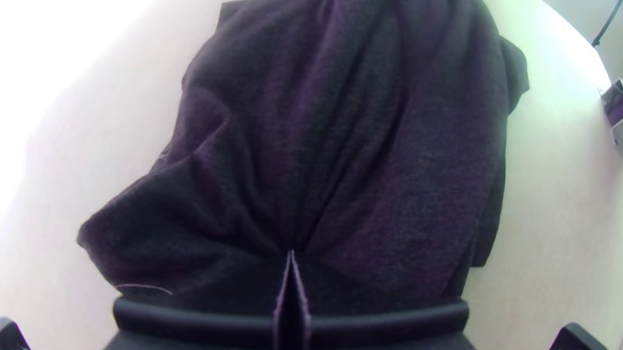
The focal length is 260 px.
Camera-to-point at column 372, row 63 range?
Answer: about 4.7 inches
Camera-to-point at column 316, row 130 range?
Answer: about 4.2 inches
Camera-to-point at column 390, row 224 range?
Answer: about 4.0 inches
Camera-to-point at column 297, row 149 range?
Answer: about 4.1 inches
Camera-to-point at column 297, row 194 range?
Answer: about 4.1 inches
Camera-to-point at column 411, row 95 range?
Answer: about 4.7 inches
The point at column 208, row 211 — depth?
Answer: about 3.8 inches
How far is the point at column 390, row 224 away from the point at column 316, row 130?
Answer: about 1.9 inches
